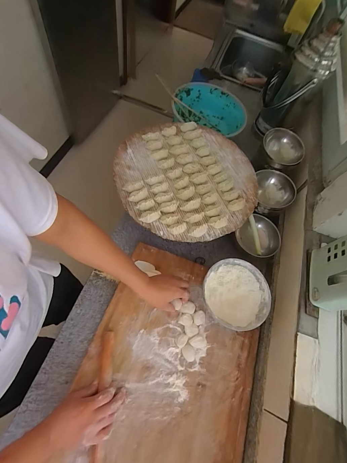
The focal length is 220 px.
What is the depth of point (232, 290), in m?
0.551
